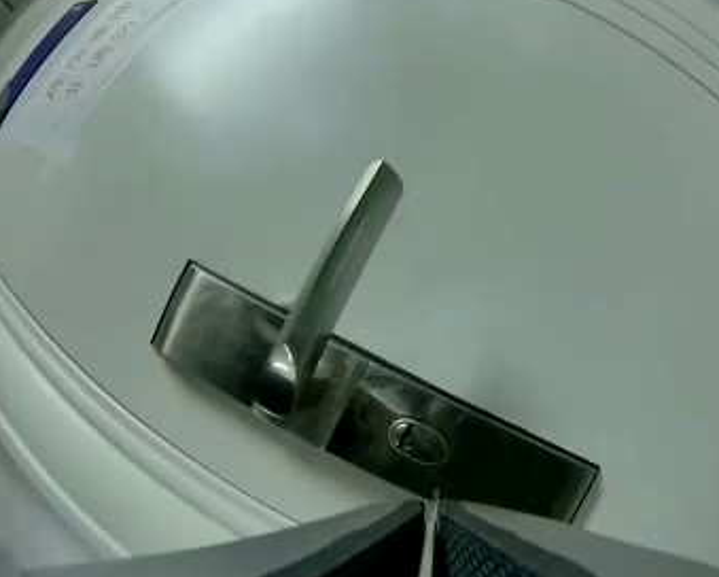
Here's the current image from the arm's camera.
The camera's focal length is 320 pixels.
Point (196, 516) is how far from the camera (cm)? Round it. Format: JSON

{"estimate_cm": 19}

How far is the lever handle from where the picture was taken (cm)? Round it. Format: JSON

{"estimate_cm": 15}

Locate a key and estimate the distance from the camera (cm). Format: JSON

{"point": null, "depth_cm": null}

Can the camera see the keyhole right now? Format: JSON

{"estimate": true}

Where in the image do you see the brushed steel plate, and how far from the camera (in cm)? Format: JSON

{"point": [512, 457], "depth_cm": 16}

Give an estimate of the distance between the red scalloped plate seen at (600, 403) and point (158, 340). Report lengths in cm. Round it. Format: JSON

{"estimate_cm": null}

